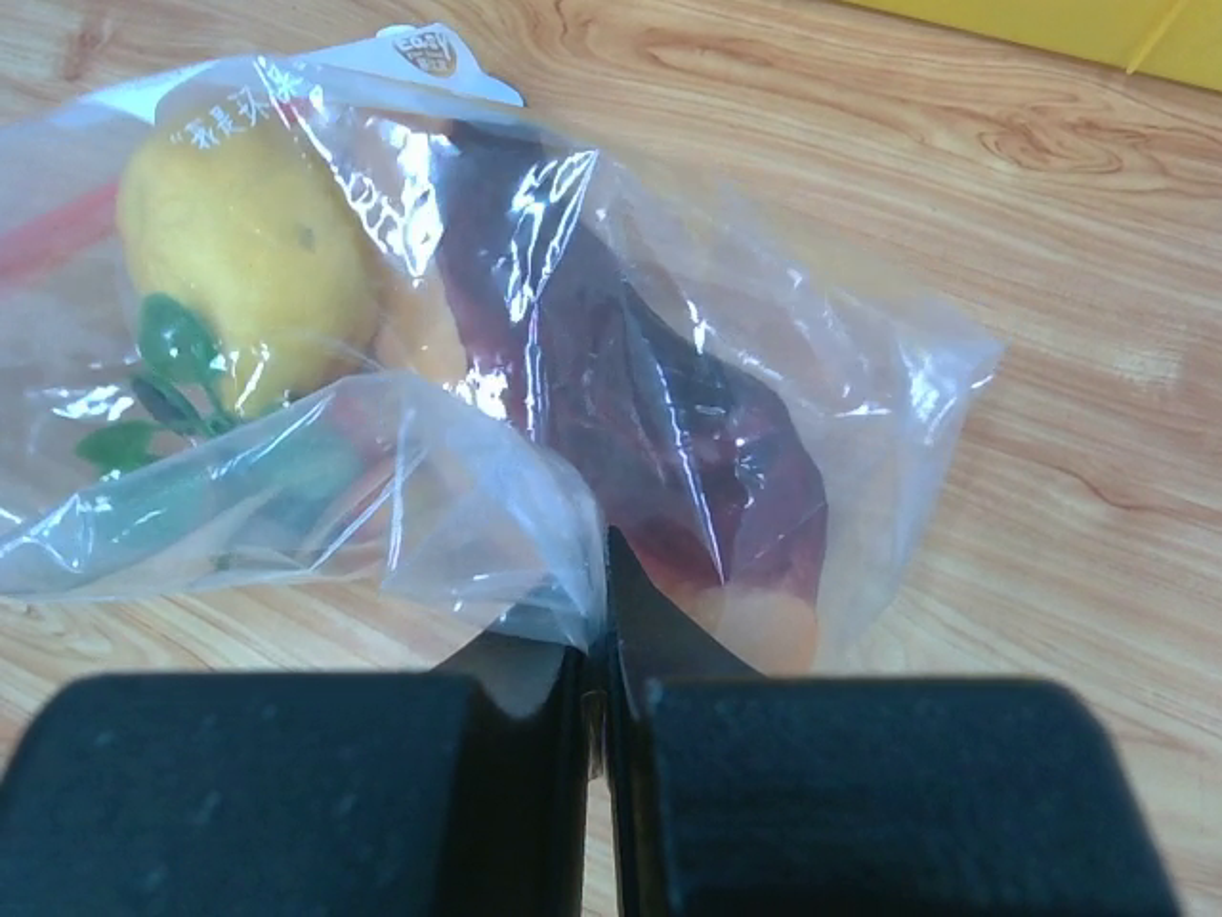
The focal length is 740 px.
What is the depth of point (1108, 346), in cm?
23.0
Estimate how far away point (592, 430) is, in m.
0.200
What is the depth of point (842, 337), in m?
0.236
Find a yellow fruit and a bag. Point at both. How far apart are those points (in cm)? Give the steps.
Yellow fruit: pixel (239, 228), depth: about 19.4 cm
Bag: pixel (346, 323), depth: about 20.5 cm
Gap in the image plane: about 3.4 cm
Depth gap = 20.5 - 19.4 = 1.1 cm
Straight-line distance = sqrt(gap in the image plane^2 + depth gap^2) = sqrt(3.4^2 + 1.1^2) = 3.6 cm
